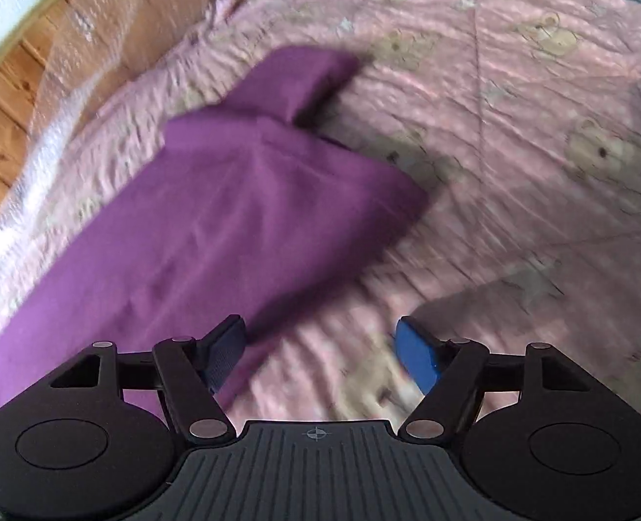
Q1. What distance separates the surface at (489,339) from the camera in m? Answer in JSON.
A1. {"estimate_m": 0.147}

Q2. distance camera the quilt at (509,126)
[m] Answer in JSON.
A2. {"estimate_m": 0.184}

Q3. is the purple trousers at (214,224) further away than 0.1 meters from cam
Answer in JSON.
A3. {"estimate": true}

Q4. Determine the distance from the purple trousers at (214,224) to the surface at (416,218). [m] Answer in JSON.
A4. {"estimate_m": 0.131}

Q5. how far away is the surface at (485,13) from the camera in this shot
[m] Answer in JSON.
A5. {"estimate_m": 0.235}

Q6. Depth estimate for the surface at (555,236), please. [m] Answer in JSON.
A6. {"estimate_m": 0.149}

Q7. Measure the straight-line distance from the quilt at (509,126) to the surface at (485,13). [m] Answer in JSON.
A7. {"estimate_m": 0.142}

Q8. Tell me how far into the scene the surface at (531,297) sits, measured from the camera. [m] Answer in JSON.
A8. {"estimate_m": 0.146}

